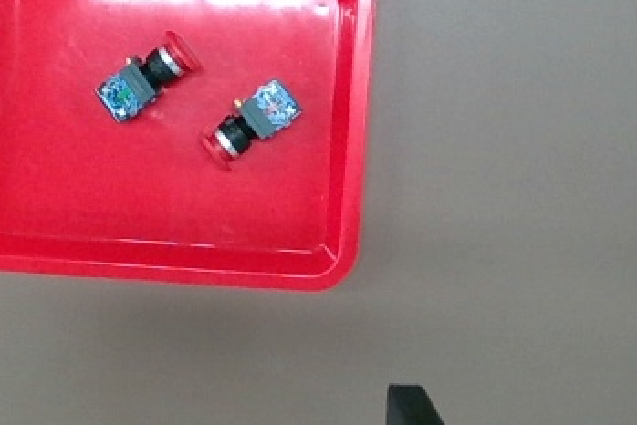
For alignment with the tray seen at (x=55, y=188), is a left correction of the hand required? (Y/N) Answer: Y.
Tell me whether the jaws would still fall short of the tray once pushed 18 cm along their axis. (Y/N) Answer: Y.
